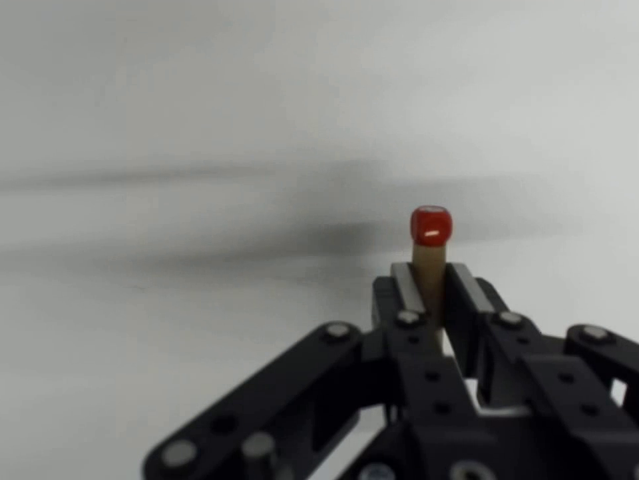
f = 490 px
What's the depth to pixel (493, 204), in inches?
8.4
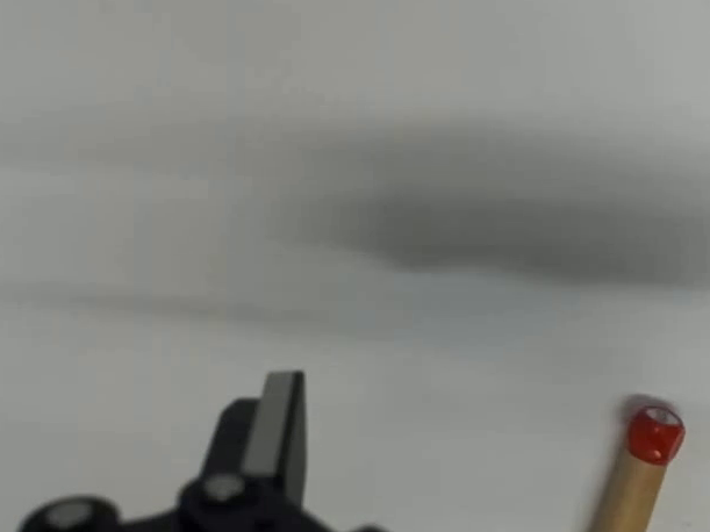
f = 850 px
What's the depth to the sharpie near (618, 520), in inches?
9.2
